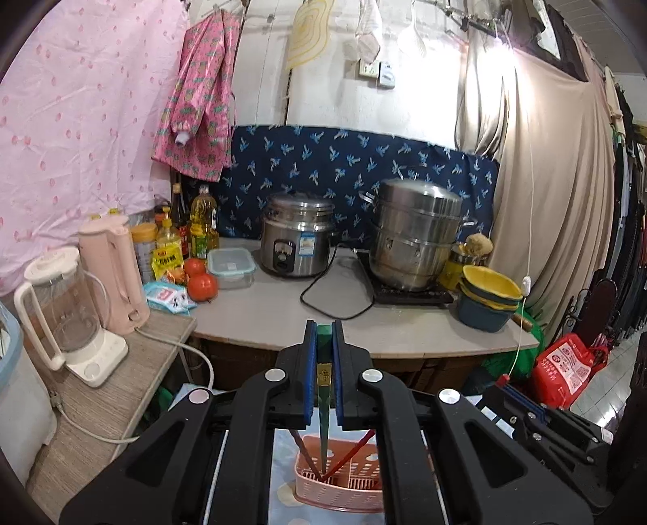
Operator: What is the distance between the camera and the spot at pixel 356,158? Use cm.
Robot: 93.6 cm or so.
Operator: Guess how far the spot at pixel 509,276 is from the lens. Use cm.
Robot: It's about 94.8 cm away.
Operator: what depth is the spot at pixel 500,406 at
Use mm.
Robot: Around 124 mm.
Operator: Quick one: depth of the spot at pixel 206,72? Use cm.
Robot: Somewhere near 63.0 cm.
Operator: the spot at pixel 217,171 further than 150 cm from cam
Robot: no
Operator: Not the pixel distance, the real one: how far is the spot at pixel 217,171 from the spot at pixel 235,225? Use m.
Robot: Roughly 0.301 m.
